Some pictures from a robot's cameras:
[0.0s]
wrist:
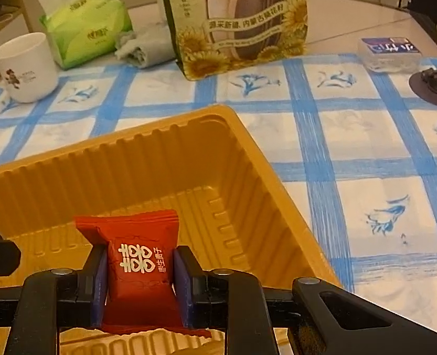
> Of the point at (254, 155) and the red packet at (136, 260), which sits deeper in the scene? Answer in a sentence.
Of the point at (254, 155) and the red packet at (136, 260), the one farther from the camera is the point at (254, 155).
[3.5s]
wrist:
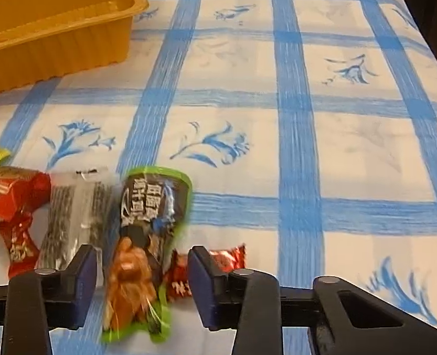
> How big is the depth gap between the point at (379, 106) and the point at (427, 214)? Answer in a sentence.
The camera's distance to the point at (379, 106) is greater than its distance to the point at (427, 214) by 7.1 centimetres.
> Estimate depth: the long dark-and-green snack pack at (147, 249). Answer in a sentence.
Looking through the camera, the long dark-and-green snack pack at (147, 249) is about 21.1 centimetres away.
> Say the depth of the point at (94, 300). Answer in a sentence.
The distance between the lens and the point at (94, 300) is 21.4 centimetres.
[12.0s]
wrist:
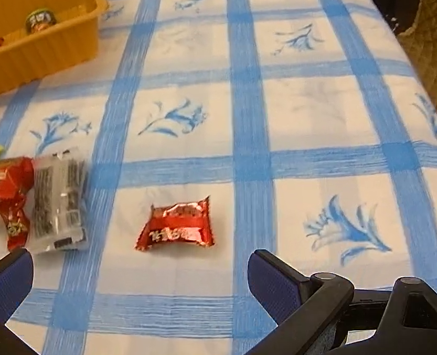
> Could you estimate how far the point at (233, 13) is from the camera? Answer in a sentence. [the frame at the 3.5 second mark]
As far as I can tell, the point at (233, 13) is 43.0 centimetres from the camera.
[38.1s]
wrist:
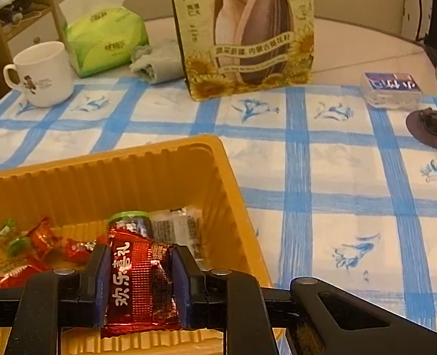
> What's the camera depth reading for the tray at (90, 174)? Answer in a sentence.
The distance from the camera to the tray at (90, 174) is 35.9 centimetres.
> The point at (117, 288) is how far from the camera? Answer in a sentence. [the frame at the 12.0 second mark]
The point at (117, 288) sits 24.1 centimetres from the camera.
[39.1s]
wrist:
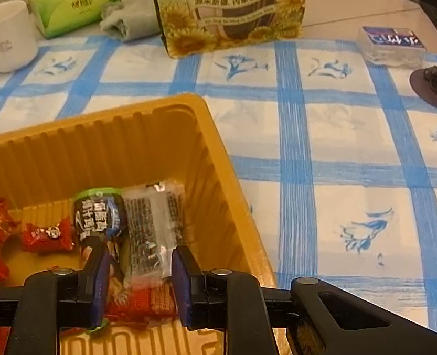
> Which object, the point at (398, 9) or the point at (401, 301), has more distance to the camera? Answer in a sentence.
Between the point at (398, 9) and the point at (401, 301), the object deeper in the scene is the point at (398, 9).
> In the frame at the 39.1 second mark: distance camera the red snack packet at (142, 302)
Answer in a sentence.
The image puts the red snack packet at (142, 302) at a depth of 24.1 centimetres.
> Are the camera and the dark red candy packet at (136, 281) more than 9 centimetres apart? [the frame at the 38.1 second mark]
yes
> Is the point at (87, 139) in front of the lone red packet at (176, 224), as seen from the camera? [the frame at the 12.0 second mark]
no
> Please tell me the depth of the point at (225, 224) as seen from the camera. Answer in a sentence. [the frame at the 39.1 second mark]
The camera's distance to the point at (225, 224) comes out to 23.4 centimetres.
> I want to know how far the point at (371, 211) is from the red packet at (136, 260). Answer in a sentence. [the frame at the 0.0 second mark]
The 3D distance between the point at (371, 211) and the red packet at (136, 260) comes to 25.6 centimetres.
